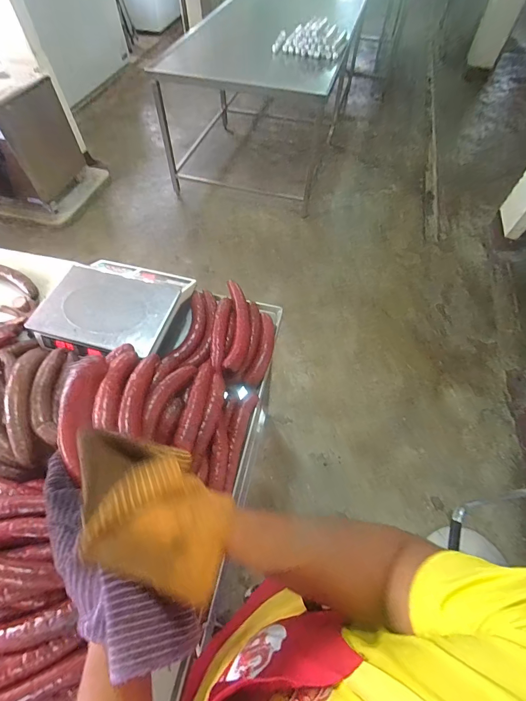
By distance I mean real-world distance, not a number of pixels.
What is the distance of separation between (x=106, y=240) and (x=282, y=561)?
2.355 meters

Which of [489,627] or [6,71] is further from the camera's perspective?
[6,71]

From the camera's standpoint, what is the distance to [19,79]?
6.565 feet

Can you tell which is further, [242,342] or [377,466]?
[377,466]

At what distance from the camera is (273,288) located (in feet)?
6.969

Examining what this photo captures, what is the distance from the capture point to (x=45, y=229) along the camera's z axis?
2.307m

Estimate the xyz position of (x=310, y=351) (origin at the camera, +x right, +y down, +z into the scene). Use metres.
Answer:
(0.270, 0.007, 1.878)

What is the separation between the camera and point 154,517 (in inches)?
13.52

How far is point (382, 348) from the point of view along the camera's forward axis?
6.251ft

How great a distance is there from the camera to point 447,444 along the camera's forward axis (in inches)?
65.07

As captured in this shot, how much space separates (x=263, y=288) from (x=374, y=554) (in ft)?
6.066

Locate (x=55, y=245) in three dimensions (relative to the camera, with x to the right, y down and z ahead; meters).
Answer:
(-1.395, -0.705, 2.221)

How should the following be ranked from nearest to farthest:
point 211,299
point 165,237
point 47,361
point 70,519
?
point 70,519, point 47,361, point 211,299, point 165,237

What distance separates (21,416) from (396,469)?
1.500 metres

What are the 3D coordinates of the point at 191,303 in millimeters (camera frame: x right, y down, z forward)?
(-205, -137, 951)

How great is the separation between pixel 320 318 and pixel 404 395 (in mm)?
643

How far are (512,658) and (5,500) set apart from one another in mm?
659

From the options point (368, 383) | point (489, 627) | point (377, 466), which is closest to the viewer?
point (489, 627)

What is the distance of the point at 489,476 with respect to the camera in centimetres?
159.0

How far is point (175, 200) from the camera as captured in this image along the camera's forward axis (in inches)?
100.38

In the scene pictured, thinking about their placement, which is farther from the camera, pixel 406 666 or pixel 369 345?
pixel 369 345

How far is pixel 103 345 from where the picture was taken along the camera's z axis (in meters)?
0.799

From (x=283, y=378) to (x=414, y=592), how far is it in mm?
1462
